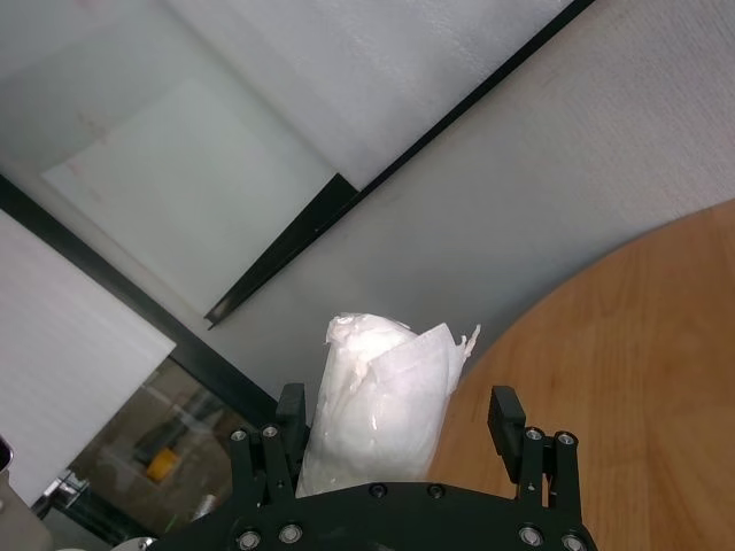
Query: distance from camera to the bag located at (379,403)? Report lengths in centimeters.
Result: 14.0cm.
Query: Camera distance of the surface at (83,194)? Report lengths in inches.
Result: 62.3in.
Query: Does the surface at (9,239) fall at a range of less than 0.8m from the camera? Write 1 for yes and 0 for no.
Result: 0
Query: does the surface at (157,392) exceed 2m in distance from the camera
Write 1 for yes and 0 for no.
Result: 1
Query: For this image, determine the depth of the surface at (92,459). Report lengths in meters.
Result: 3.483m.
